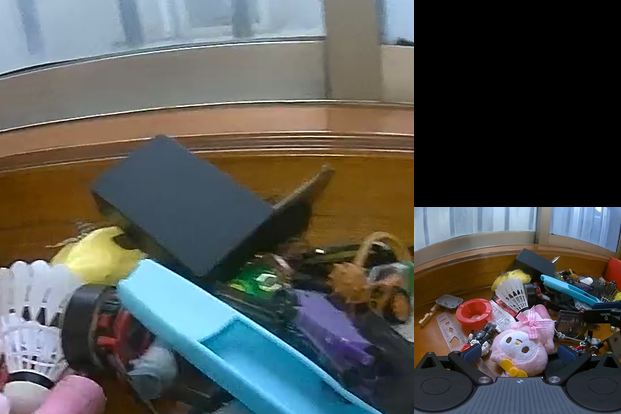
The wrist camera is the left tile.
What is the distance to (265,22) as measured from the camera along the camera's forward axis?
20.99 inches

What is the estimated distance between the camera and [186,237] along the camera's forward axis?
0.881ft

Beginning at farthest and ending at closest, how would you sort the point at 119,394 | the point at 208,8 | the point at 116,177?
1. the point at 208,8
2. the point at 116,177
3. the point at 119,394

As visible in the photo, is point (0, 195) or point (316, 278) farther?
point (0, 195)

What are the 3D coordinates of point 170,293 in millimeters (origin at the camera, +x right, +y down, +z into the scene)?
(-16, 39, 234)

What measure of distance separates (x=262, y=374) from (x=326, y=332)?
32mm

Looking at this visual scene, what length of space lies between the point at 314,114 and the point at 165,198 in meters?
0.154

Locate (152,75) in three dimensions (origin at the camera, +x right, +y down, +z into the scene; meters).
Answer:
(-0.045, -0.119, 0.457)

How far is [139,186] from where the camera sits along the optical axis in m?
0.294

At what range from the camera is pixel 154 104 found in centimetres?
46.1

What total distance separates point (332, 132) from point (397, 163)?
0.047 meters

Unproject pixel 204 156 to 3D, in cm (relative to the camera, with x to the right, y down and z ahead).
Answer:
(-0.1, -3.3, 33.6)

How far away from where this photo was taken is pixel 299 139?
0.330m

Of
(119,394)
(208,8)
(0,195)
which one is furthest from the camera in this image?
(208,8)

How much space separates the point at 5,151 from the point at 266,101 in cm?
21.8

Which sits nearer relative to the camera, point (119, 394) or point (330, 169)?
point (119, 394)

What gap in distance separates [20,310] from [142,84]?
258 mm

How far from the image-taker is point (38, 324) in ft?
0.851

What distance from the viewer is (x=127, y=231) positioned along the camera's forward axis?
0.968 feet

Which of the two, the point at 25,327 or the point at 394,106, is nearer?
the point at 25,327

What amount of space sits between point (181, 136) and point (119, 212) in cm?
8.7

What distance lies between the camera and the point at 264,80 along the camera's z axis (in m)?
0.443

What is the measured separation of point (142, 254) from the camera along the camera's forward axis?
291 mm
